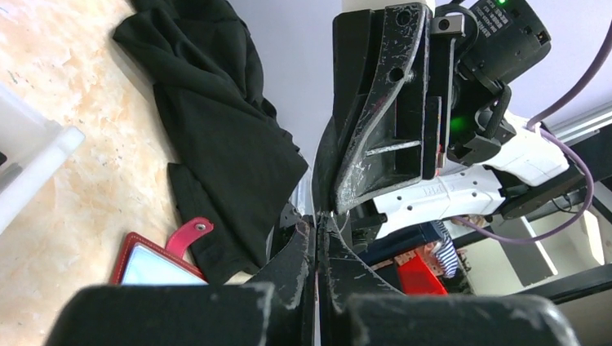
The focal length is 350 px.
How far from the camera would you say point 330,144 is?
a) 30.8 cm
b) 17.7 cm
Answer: b)
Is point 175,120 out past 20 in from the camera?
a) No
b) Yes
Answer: a)
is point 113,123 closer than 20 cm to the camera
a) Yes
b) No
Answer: b)
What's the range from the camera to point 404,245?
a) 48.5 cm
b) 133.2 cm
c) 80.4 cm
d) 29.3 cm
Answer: c)
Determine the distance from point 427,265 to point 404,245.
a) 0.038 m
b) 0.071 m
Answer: b)
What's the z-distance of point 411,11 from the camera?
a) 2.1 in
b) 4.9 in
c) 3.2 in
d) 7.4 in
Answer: d)
